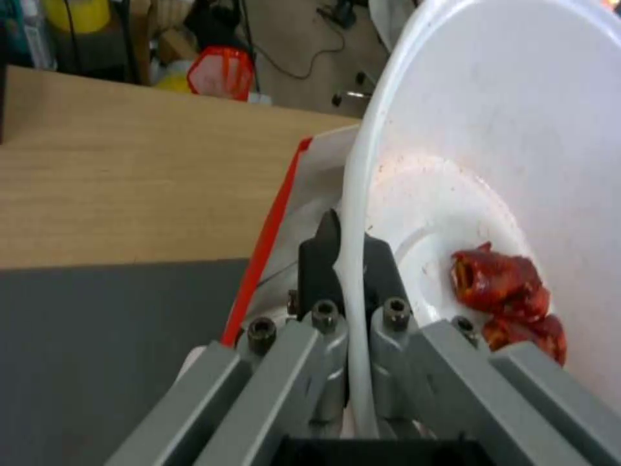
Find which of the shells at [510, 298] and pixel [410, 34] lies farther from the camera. the shells at [510, 298]
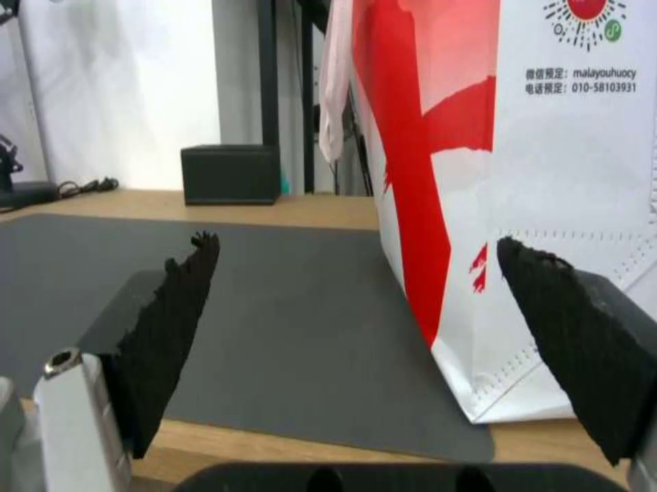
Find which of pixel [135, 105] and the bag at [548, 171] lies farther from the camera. pixel [135, 105]
